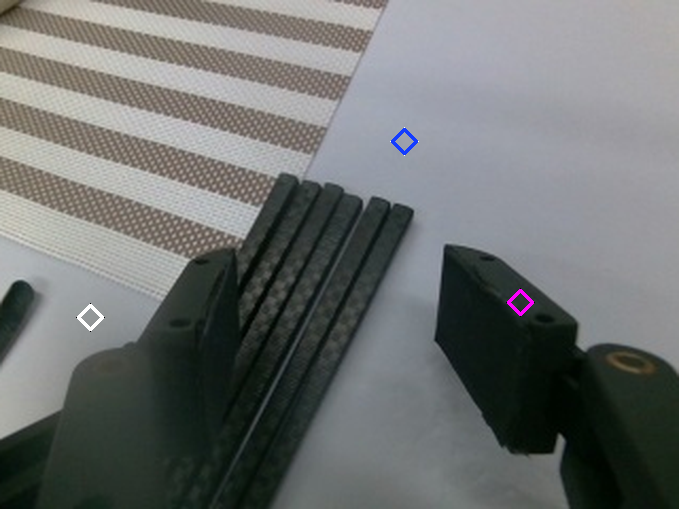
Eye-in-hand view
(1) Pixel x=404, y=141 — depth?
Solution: 14.6 cm.
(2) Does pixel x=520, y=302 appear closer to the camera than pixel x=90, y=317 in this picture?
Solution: Yes.
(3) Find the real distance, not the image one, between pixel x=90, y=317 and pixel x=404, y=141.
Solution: 10.8 cm.
